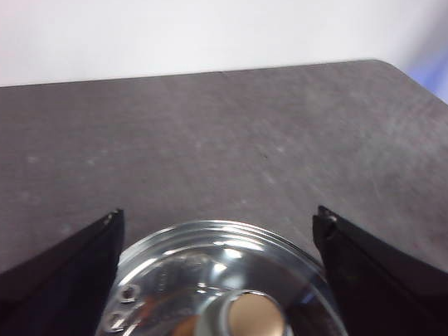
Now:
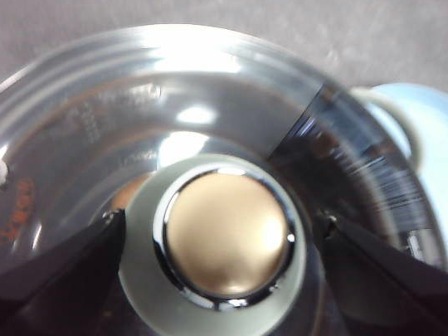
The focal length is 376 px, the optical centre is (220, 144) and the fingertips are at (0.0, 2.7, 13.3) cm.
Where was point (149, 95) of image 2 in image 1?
[202, 262]
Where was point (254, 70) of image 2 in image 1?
[269, 251]
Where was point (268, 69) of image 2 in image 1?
[279, 251]
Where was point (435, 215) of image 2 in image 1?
out of view
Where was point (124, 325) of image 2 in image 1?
out of view
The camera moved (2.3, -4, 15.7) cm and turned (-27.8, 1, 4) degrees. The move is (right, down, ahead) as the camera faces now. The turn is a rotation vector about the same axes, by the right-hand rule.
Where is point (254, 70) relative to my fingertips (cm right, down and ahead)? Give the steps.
Same point in image 1: (269, 251)
Lens distortion: small
With the camera's turn undone = (269, 251) rotated by (27.8, -1, -4) degrees = (262, 61)
Shift in y = 61 − 70 = -9 px, too small to triangulate
Depth ≈ 21.7 cm
Right of the camera = (x − centre x) × depth ÷ focal length = (254 − 220) × 21.7 ÷ 376 = 2.0 cm
Down from the camera = (y − centre y) × depth ÷ focal length = (70 − 144) × 21.7 ÷ 376 = -4.3 cm
Offset = (right, down, depth) − fingertips = (2.0, -4.3, 21.7) − (0.0, 2.7, 13.3) = (2.0, -7.0, 8.4) cm
Between the fingers? no
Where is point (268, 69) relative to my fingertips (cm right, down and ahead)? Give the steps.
Same point in image 1: (279, 251)
Lens distortion: small
With the camera's turn undone = (279, 251) rotated by (27.8, -1, -4) degrees = (272, 61)
Shift in y = 61 − 69 = -8 px, too small to triangulate
Depth ≈ 21.7 cm
Right of the camera = (x − centre x) × depth ÷ focal length = (268 − 220) × 21.7 ÷ 376 = 2.8 cm
Down from the camera = (y − centre y) × depth ÷ focal length = (69 − 144) × 21.7 ÷ 376 = -4.3 cm
Offset = (right, down, depth) − fingertips = (2.8, -4.3, 21.7) − (0.0, 2.7, 13.3) = (2.8, -7.0, 8.4) cm
Between the fingers? no
